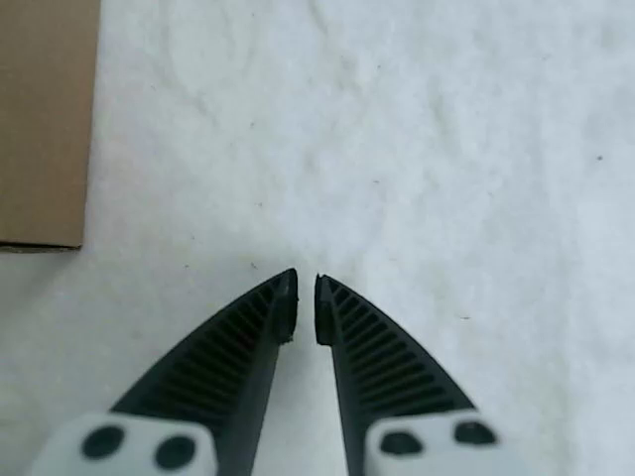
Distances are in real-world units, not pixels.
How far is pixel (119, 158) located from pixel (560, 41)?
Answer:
~18.3 cm
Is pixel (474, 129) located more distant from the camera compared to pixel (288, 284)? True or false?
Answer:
true
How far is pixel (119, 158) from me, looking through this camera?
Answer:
~17.6 cm
